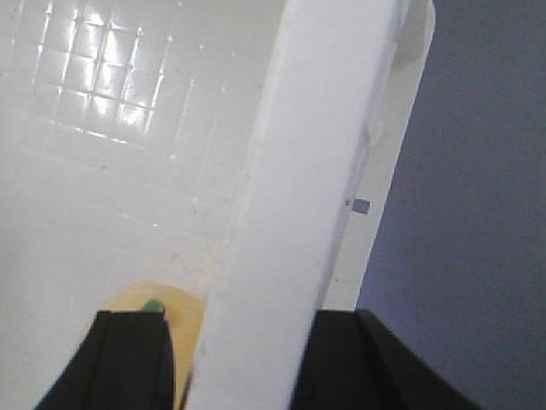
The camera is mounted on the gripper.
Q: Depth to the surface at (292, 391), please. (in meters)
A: 0.086 meters
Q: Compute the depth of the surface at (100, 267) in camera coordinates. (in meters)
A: 0.339 meters
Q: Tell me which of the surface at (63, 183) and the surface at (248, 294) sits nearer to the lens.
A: The surface at (248, 294)
